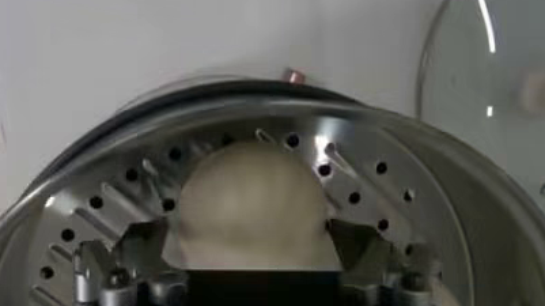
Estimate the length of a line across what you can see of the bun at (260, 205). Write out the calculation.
Real span ≈ 8.2 cm
Endpoints: (177, 205), (330, 205)
Span in pixels = 330 - 177 = 153 px
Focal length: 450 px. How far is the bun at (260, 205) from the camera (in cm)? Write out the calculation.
Depth = focal length × real span / span in pixels = 450 × 8.2 / 153 = 24.1 cm
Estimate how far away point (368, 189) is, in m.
0.247
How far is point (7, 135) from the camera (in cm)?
35.8
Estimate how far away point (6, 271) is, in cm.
21.3
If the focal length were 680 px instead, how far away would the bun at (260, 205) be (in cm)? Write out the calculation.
Depth = focal length × real span / span in pixels = 680 × 8.2 / 153 = 36.4 cm
